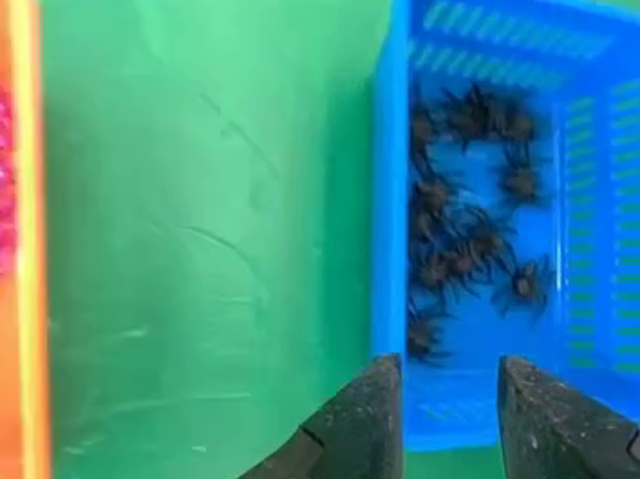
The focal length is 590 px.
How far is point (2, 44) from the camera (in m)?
0.17
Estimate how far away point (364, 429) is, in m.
0.07
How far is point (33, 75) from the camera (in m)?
0.14
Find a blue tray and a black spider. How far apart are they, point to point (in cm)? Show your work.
Blue tray: at (557, 49), depth: about 22.8 cm
Black spider: at (423, 338), depth: about 23.4 cm
Difference in the image plane: about 12.5 cm
Depth difference = 23.4 - 22.8 = 0.6 cm
Total distance = sqrt(difference in the image plane^2 + depth difference^2) = sqrt(12.5^2 + 0.6^2) = 12.5 cm
